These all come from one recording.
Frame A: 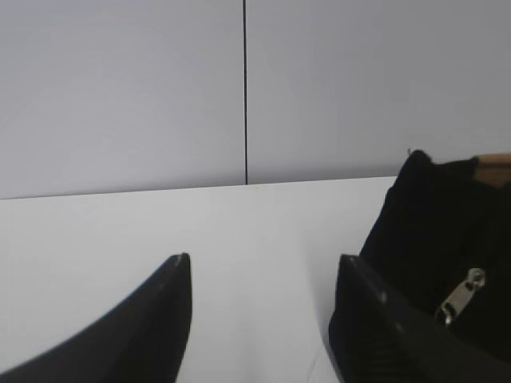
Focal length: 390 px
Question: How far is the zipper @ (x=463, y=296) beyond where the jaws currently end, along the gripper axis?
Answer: 0.062 m

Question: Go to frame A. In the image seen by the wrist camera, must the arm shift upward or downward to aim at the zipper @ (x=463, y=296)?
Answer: down

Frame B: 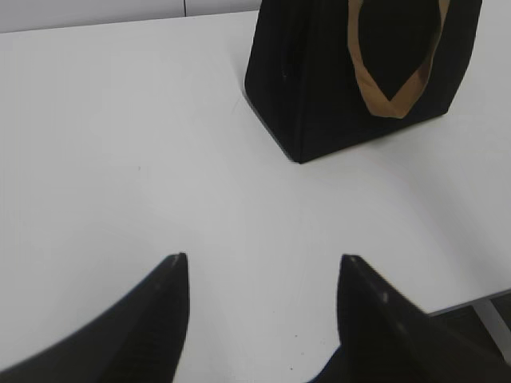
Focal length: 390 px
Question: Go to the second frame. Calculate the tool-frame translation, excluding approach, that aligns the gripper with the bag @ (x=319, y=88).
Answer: right by 0.063 m; up by 0.015 m

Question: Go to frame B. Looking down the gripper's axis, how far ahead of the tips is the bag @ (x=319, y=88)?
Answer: 0.321 m

